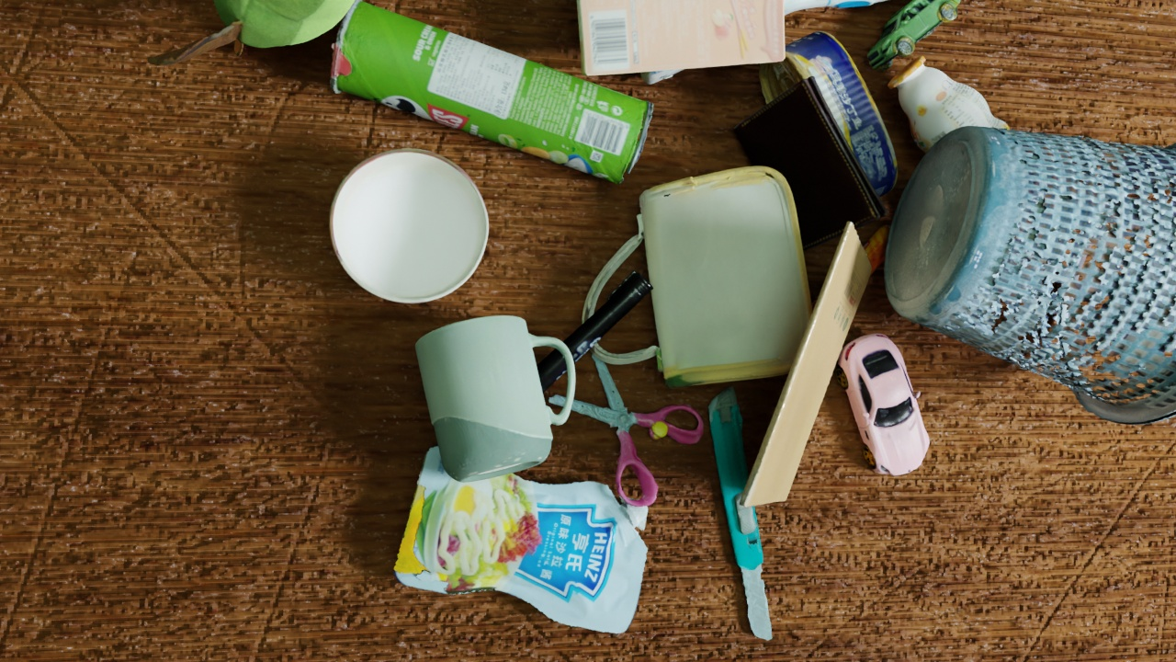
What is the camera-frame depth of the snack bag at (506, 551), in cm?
65.2
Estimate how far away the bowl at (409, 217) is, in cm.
63.7
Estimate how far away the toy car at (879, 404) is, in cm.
70.8
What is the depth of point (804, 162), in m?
0.667
